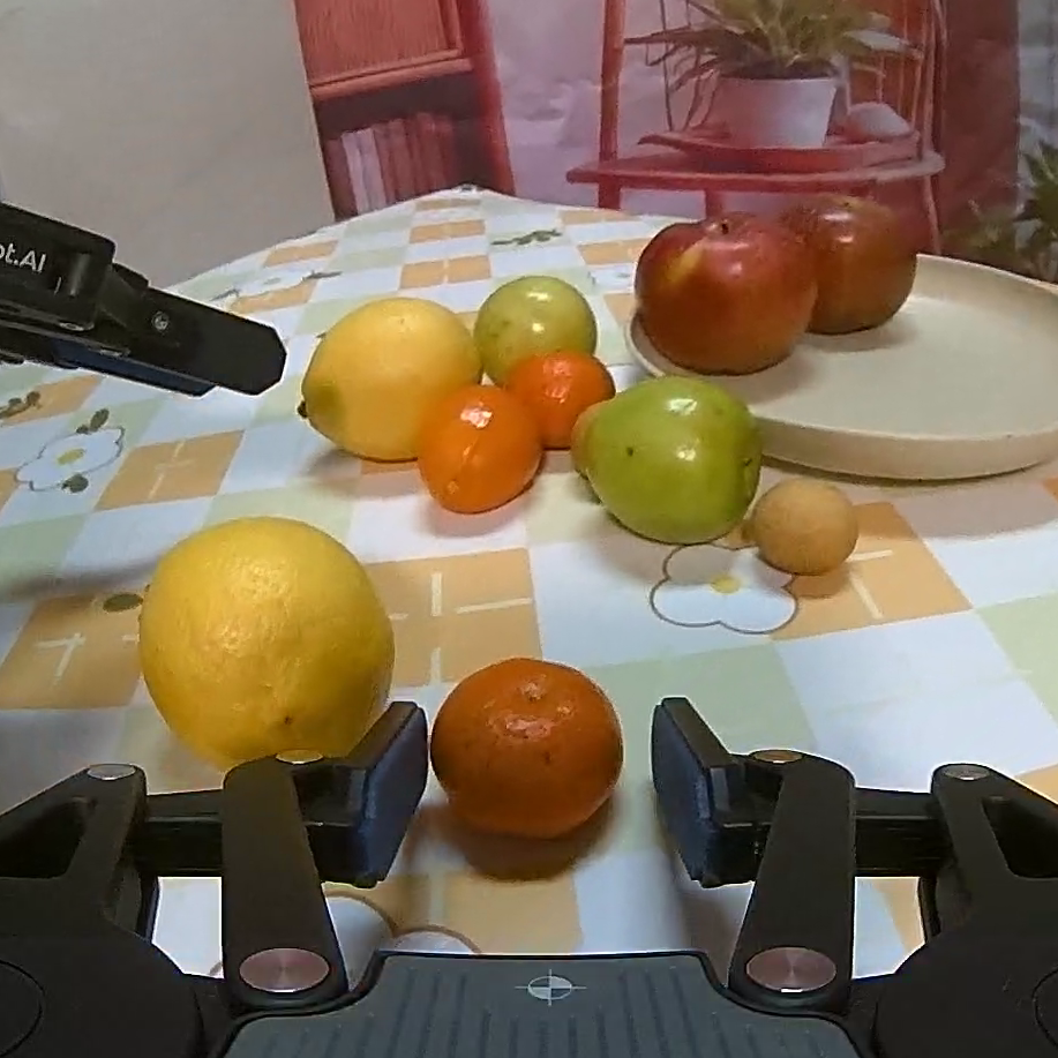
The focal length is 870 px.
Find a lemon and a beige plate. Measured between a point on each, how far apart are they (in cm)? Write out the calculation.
Lemon: at (390, 377), depth ~ 27.1 cm
Beige plate: at (984, 391), depth ~ 28.9 cm
Difference in the image plane ~ 21.3 cm
Depth difference = 28.9 - 27.1 = 1.8 cm
Total distance = sqrt(difference in the image plane**2 + depth difference**2) = sqrt(21.3**2 + 1.8**2) = 21.4 cm
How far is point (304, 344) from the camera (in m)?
0.42
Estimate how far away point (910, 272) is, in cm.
32.6
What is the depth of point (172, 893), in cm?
15.1
